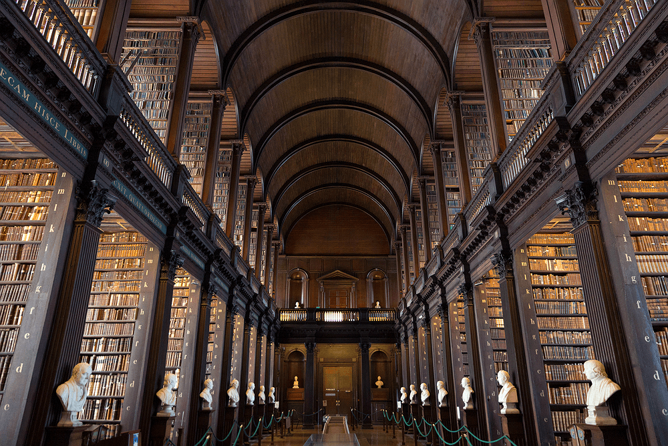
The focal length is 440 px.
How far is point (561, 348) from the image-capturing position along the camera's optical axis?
6.65 meters

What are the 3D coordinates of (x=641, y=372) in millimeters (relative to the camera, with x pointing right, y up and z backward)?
(2778, -1351, -3986)

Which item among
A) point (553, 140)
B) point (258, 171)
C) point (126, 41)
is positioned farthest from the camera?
point (258, 171)

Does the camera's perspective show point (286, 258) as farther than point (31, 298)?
Yes

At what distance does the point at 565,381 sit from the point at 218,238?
7.38 m

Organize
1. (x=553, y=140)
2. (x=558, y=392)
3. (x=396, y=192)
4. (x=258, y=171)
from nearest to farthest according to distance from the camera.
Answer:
(x=553, y=140) < (x=558, y=392) < (x=258, y=171) < (x=396, y=192)

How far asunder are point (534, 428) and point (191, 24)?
902 centimetres

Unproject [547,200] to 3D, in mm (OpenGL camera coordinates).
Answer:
(2842, 294, -5879)

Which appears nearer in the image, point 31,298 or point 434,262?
point 31,298

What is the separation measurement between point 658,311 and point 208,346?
9.09 meters

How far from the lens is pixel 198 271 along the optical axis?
8.87 m

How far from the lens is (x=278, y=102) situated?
15.1 m

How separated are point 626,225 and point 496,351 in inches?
180

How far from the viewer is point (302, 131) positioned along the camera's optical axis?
17844mm

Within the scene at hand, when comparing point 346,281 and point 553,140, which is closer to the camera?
point 553,140

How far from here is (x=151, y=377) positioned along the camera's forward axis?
257 inches

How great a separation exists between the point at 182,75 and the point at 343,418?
1578 cm

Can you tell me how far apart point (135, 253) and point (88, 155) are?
2.87 meters

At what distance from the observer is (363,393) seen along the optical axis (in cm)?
1889

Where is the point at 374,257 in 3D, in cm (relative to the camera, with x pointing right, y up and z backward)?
(217, -186, -2366)

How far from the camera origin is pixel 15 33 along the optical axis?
3660 mm

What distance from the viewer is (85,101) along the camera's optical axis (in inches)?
187

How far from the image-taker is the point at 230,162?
1262cm
